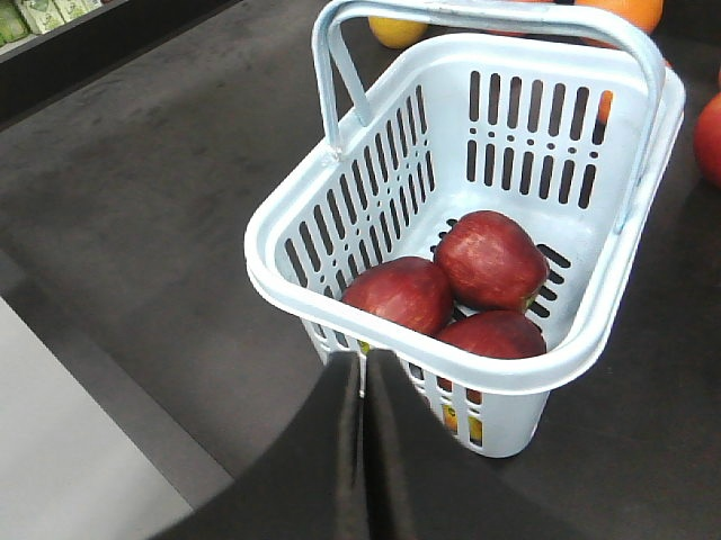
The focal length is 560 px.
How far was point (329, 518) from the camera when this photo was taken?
0.062m

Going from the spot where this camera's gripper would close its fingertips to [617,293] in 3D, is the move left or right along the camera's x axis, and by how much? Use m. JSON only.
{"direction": "right", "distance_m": 0.117}

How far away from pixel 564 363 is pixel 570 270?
0.236 m

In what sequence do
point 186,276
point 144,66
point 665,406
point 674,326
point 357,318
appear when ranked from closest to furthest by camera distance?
point 357,318, point 665,406, point 674,326, point 186,276, point 144,66

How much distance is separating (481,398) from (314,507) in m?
0.237

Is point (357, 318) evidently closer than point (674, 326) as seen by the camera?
Yes

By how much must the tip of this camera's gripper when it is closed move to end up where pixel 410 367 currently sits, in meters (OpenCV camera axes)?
(0.027, 0.029, 0.171)

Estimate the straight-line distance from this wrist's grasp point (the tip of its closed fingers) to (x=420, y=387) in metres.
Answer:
0.188

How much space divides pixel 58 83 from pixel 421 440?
2.742ft

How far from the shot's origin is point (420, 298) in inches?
14.33

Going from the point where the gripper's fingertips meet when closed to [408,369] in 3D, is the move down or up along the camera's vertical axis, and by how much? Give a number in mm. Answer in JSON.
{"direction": "down", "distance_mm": 29}

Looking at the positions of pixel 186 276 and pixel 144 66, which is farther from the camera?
pixel 144 66

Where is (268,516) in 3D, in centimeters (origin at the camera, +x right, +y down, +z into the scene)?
(-1.0, 2.9, 6.2)

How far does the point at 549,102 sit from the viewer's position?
41.3 cm

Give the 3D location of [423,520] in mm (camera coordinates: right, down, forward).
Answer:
(7, 29, 62)

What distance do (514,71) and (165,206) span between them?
36.4 cm

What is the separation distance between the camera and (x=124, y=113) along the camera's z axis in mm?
717

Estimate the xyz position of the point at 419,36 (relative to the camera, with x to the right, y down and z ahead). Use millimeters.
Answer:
(79, -279, 719)

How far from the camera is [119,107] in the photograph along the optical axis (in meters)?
0.727

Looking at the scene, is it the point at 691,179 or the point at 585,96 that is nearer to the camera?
the point at 585,96

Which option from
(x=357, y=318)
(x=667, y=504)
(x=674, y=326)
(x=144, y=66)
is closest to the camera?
(x=357, y=318)

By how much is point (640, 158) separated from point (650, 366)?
0.614 ft

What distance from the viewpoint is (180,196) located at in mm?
588

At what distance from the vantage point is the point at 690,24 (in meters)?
0.647

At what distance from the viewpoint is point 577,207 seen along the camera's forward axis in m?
0.455

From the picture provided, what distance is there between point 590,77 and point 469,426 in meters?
0.251

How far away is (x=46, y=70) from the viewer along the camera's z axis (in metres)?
0.747
